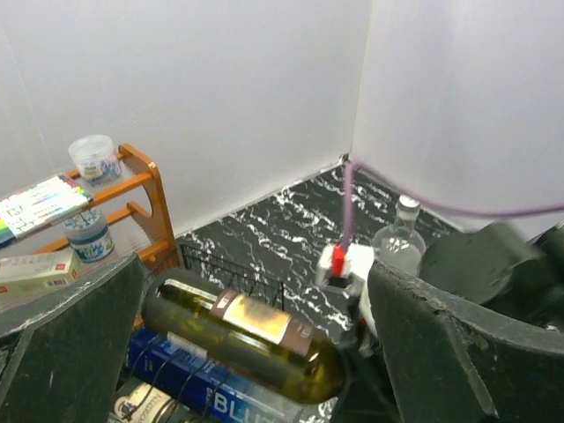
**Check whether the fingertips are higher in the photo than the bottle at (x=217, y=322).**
yes

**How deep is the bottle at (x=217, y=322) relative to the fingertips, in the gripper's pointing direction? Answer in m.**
0.075m

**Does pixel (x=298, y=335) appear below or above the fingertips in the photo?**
below

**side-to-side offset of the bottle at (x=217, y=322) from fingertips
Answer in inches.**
1.5in left

